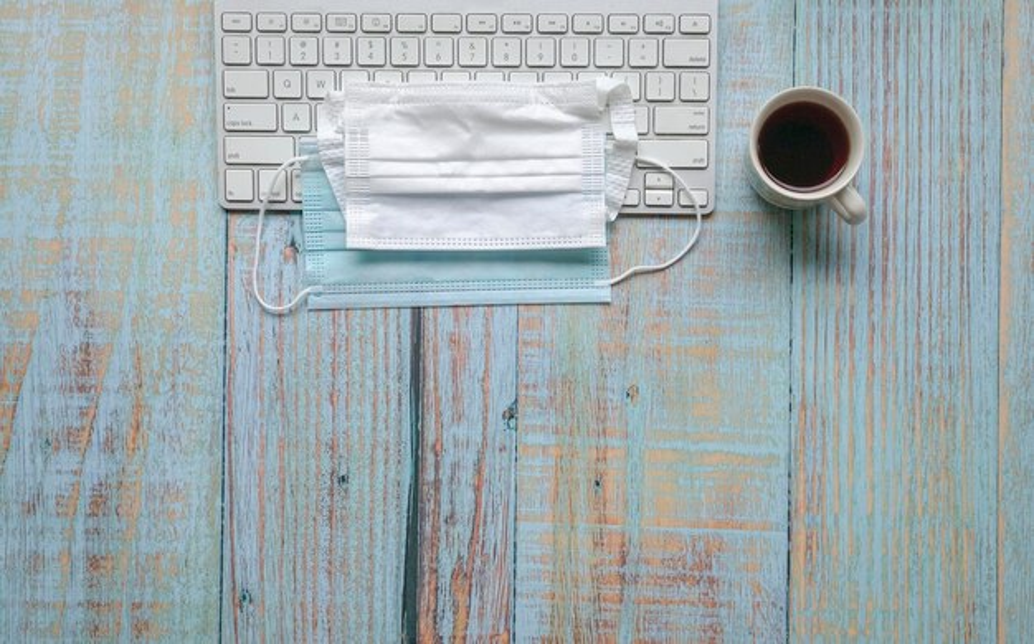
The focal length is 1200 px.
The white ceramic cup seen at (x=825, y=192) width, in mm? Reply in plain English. The width of the white ceramic cup seen at (x=825, y=192) is 65 mm.
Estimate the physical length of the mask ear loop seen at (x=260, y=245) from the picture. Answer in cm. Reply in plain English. The estimated length of the mask ear loop seen at (x=260, y=245) is 8.5 cm.
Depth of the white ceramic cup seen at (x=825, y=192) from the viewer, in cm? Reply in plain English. In camera coordinates, the white ceramic cup seen at (x=825, y=192) has a depth of 63.7 cm.
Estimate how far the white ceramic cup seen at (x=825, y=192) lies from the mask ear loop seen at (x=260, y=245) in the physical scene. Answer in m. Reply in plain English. The real-world distance between the mask ear loop seen at (x=260, y=245) and the white ceramic cup seen at (x=825, y=192) is approximately 0.314 m.
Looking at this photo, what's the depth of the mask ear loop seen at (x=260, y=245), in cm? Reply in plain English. The estimated depth of the mask ear loop seen at (x=260, y=245) from the camera is 67.9 cm.
